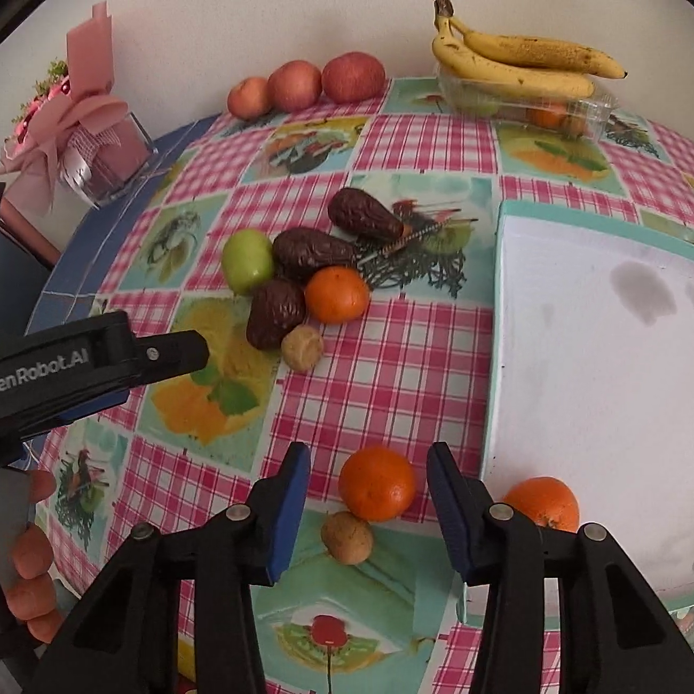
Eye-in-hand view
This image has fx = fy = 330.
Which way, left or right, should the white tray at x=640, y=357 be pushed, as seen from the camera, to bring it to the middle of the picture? left
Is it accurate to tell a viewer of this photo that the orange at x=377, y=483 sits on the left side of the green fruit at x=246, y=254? no
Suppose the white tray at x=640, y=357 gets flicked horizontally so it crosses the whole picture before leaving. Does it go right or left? left
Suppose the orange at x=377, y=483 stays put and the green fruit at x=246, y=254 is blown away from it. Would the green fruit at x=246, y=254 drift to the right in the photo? no
